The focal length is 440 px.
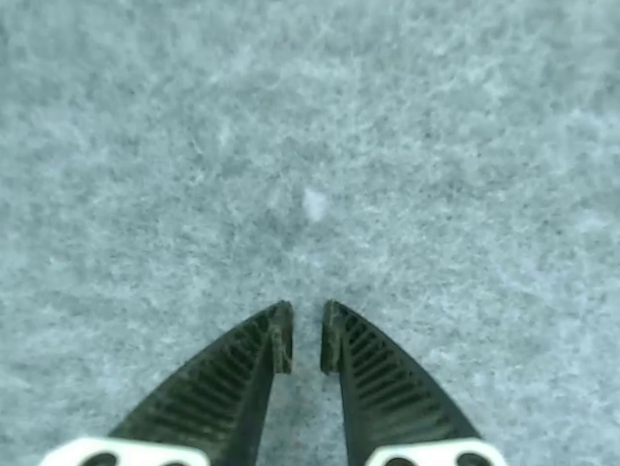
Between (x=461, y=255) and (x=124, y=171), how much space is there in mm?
89

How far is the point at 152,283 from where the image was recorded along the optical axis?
12.0 centimetres

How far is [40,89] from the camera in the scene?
0.363 ft

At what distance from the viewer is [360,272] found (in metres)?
0.116

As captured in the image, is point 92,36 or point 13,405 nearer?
point 92,36

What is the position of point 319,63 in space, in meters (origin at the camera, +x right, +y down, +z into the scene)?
(0.002, -0.040, 0.106)

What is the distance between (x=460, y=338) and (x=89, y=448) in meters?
0.089

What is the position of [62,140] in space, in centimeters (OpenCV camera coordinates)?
(-6.2, -2.3, 11.3)

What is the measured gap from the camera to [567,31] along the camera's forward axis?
0.100 meters

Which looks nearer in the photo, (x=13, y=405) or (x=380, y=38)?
(x=380, y=38)

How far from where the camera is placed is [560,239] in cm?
11.1

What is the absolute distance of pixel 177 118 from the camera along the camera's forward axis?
0.110 metres

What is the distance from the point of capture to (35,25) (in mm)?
108

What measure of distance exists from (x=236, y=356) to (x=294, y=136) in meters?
0.055

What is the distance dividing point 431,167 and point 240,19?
0.189 ft

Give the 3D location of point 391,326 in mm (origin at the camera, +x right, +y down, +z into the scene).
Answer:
(22, 25, 119)

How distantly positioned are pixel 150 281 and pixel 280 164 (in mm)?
47

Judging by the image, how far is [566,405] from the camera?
0.393ft

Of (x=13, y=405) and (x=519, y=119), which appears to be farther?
(x=13, y=405)

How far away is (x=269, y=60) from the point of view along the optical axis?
0.348ft
